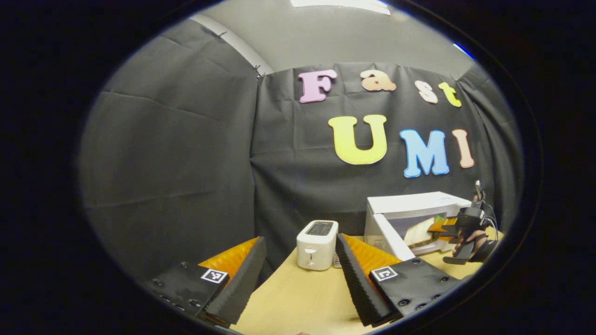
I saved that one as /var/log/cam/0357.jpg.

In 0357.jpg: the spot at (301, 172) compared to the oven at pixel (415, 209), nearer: oven at pixel (415, 209)
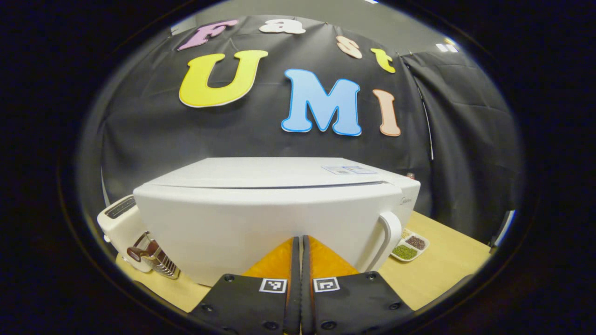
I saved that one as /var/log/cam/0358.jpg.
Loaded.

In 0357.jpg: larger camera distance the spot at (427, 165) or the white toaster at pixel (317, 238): spot at (427, 165)
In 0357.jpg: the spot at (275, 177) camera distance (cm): 88.6
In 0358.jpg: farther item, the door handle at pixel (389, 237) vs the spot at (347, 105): spot at (347, 105)
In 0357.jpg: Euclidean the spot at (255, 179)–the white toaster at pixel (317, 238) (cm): 59.5
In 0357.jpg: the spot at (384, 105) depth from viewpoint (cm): 77.8
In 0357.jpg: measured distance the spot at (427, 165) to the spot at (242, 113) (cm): 122.8
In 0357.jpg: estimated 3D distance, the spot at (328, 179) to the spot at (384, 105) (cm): 68.0
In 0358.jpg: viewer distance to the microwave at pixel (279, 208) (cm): 13.0
